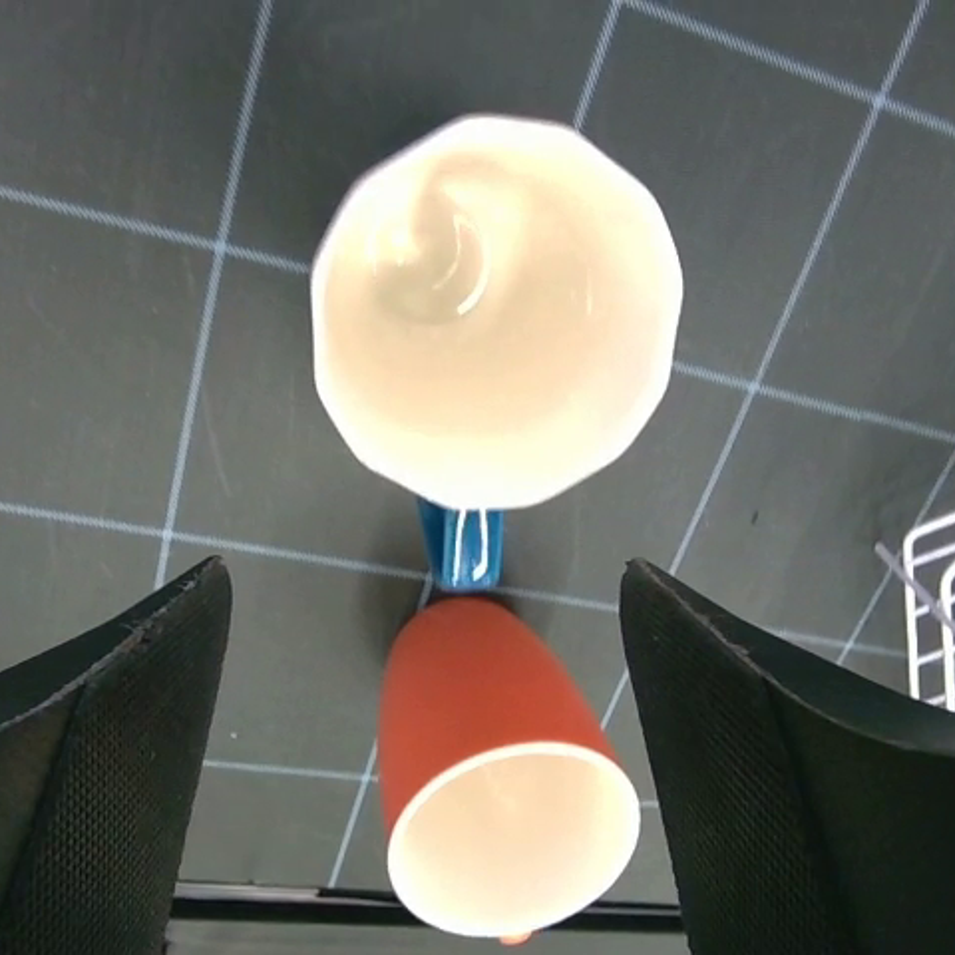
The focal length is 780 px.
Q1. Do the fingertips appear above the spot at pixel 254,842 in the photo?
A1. Yes.

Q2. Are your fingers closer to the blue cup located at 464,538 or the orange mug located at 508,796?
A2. The blue cup.

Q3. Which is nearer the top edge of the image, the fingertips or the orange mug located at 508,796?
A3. The fingertips.

